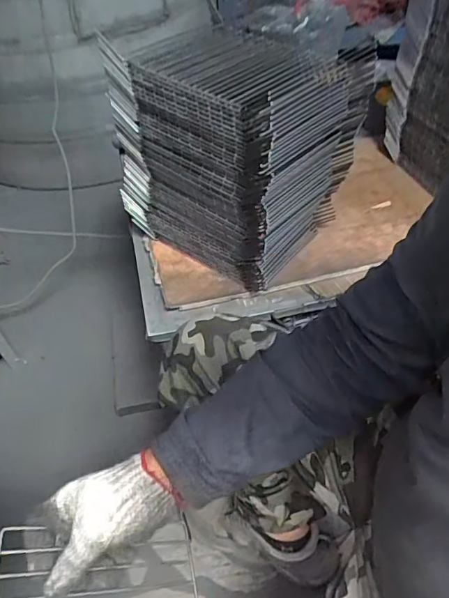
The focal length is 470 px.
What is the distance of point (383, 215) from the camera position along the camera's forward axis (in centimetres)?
89.5

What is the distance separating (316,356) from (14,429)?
1.071 meters

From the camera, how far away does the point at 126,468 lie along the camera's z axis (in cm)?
44.7

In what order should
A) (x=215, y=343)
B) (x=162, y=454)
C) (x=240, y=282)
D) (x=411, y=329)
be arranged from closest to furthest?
1. (x=411, y=329)
2. (x=162, y=454)
3. (x=215, y=343)
4. (x=240, y=282)

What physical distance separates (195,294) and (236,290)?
0.068m

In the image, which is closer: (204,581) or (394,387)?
(394,387)

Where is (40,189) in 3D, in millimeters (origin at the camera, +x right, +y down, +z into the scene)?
(-664, -395, 1693)

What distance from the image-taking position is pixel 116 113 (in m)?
0.658

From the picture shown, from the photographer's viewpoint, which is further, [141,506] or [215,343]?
[215,343]

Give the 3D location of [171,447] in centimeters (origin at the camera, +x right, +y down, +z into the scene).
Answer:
(-5.1, 14.1, 44.6)

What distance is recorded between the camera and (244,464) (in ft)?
1.495

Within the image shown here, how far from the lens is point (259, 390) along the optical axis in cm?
45.5

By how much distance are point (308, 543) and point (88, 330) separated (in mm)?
807

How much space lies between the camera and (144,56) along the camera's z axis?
0.623 m

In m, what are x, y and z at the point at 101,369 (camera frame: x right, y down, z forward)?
(-0.353, 0.203, 1.347)

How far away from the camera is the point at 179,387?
651mm

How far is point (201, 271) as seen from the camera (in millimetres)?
797

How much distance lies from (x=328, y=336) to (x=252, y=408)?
0.101 meters

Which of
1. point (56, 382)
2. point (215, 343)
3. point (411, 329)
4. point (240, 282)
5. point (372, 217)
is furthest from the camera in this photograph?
point (56, 382)

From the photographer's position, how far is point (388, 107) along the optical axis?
98.2 centimetres

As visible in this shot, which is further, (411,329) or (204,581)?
(204,581)

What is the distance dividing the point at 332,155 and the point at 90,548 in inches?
23.73

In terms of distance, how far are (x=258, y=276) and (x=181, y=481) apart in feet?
1.249
